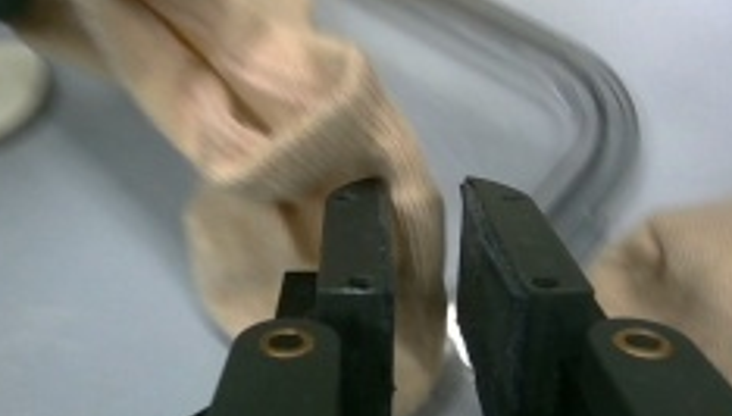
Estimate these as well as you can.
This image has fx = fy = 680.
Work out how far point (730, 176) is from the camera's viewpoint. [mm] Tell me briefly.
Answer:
The estimated depth of point (730, 176) from the camera is 147 millimetres.
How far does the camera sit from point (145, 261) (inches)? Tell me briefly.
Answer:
The estimated depth of point (145, 261) from the camera is 6.2 inches.
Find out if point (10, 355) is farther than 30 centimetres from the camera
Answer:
No
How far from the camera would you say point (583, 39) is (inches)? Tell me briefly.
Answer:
The depth of point (583, 39) is 6.8 inches.
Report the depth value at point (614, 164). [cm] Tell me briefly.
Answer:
Relative to the camera, point (614, 164) sits at a depth of 15.2 centimetres.
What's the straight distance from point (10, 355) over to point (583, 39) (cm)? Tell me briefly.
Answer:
The real-world distance between point (10, 355) and point (583, 39) is approximately 15.6 centimetres.
